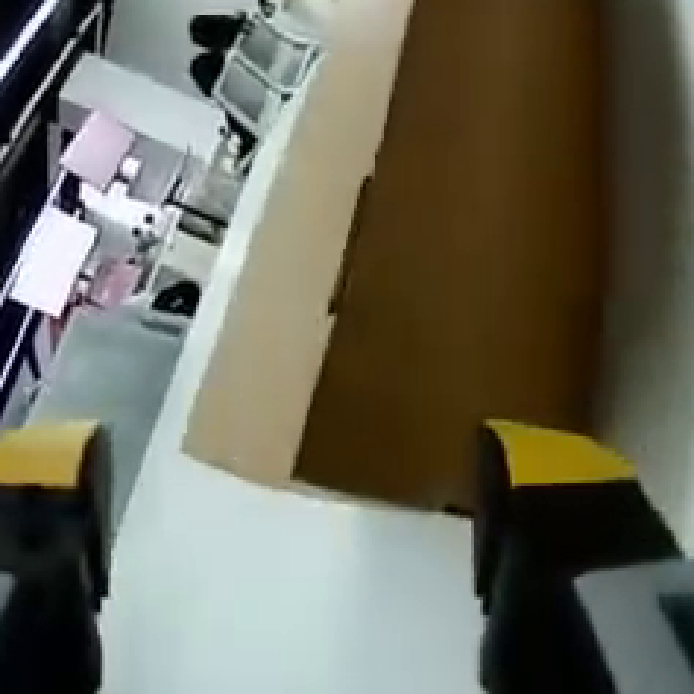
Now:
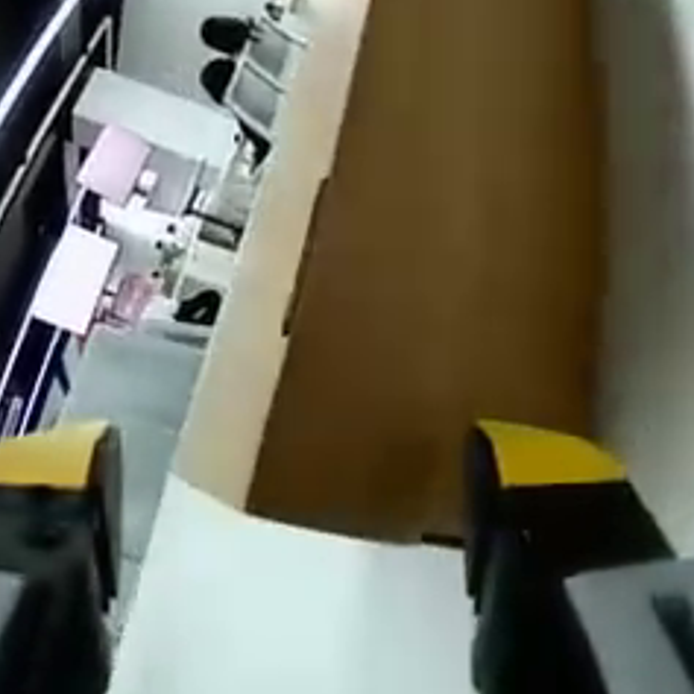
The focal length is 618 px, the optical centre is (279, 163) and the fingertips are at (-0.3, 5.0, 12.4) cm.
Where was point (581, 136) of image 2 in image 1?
[589, 149]
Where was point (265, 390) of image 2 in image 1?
[304, 358]
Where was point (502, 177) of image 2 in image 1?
[518, 181]
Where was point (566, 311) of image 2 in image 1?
[570, 311]
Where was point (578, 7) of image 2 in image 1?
[590, 30]
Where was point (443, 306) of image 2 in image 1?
[465, 293]
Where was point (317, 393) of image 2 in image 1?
[355, 360]
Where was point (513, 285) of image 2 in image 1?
[526, 281]
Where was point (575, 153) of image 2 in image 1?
[583, 165]
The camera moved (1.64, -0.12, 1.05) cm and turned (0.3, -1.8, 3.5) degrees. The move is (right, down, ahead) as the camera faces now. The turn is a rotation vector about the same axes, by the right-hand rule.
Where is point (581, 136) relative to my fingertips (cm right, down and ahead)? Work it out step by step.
Match in image 1: (589, 149)
Lens distortion: too large to triangulate
Estimated depth ~ 19.2 cm
Right of the camera ~ 10.2 cm
Down from the camera ~ -0.9 cm
From the fingertips = (right, down, depth) - fingertips = (10.2, -0.9, 19.2) - (-0.3, 5.0, 12.4) = (10.5, -5.9, 6.8) cm
Between the fingers? no
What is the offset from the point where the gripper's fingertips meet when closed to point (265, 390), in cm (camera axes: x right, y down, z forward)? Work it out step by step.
Match in image 1: (304, 358)
Lens distortion: small
With the camera's turn undone = (304, 358) rotated by (-0.3, 1.8, -3.5) degrees = (336, 359)
Shift in x = 336 - 265 = 71 px
Pixels from centre = 336 - 279 = 57 px
Depth = (focal length * move right - pixels from centre * move ahead) / shift = (618 * 1.64 - 57 * 1.05) / 71 = (1013.52 - 59.85) / 71 = 953.67 / 71 = 13.4 cm
Right of the camera ~ -0.3 cm
Down from the camera ~ 5.2 cm
From the fingertips = (right, down, depth) - fingertips = (-0.3, 5.2, 13.4) - (-0.3, 5.0, 12.4) = (0.0, 0.2, 1.0) cm
Between the fingers? maybe
